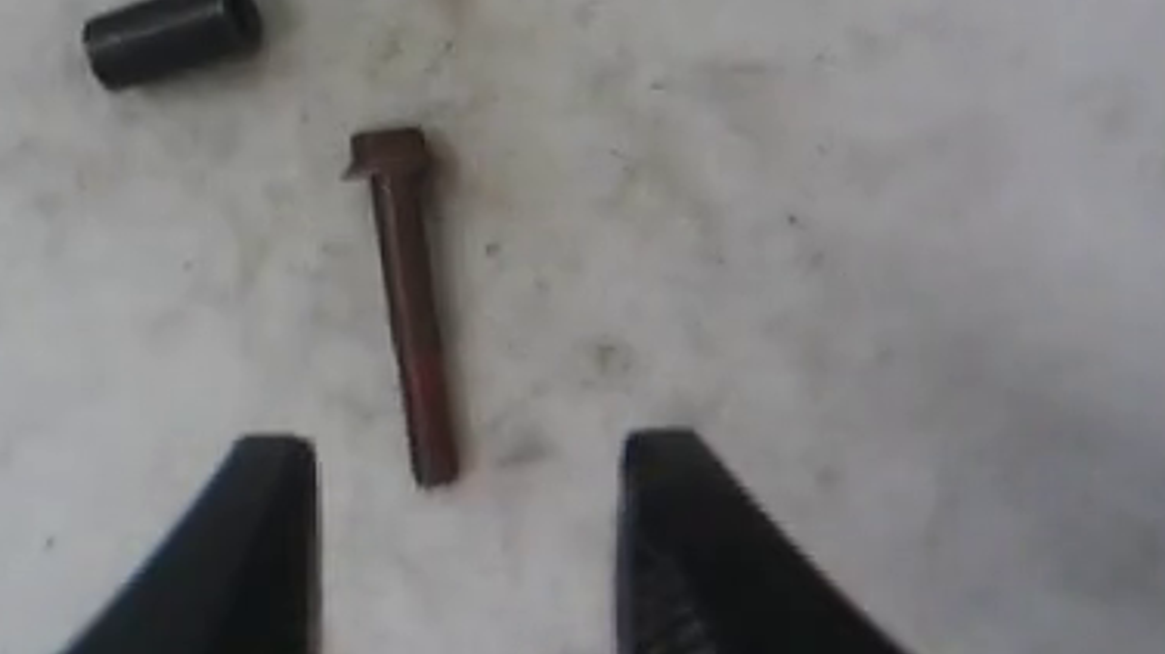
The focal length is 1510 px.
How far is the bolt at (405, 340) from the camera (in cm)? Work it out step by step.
Physical span ~ 7.2 cm
Opposite edges: (388, 128), (418, 483)
Span in pixels = sqrt((418 - 388)**2 + (483 - 128)**2) = 356 px
Distance from the camera = focal length * physical span / span in pixels = 1510 * 7.2 / 356 = 30.5 cm
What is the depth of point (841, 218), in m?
0.293
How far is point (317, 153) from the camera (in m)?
0.324
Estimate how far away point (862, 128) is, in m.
0.293
